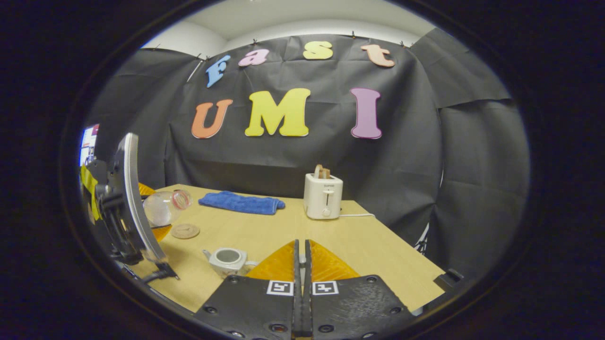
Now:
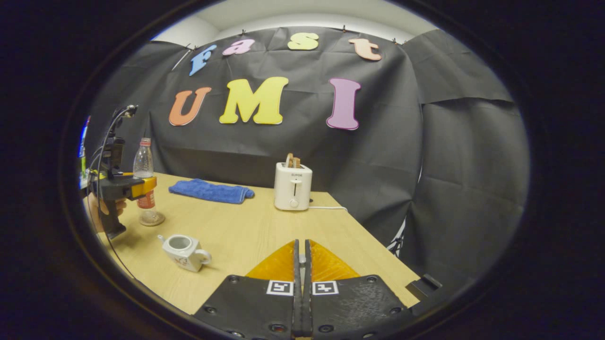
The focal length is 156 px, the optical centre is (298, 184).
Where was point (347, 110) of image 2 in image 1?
[370, 119]
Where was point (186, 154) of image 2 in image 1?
[213, 166]
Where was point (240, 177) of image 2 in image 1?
[269, 188]
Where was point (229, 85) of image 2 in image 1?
[251, 97]
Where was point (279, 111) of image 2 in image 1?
[304, 123]
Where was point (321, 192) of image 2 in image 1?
[348, 200]
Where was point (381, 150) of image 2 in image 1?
[404, 157]
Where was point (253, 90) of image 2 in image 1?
[276, 103]
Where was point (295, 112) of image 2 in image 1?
[320, 123]
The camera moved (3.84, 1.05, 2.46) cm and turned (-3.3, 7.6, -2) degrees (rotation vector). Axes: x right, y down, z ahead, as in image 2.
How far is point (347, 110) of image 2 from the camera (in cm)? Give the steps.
Match in image 1: (370, 119)
Lens distortion: too large to triangulate
Depth by eye ≈ 60.7 cm
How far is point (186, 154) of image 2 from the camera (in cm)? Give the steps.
Match in image 1: (213, 166)
Lens distortion: too large to triangulate
Depth by eye ≈ 68.9 cm
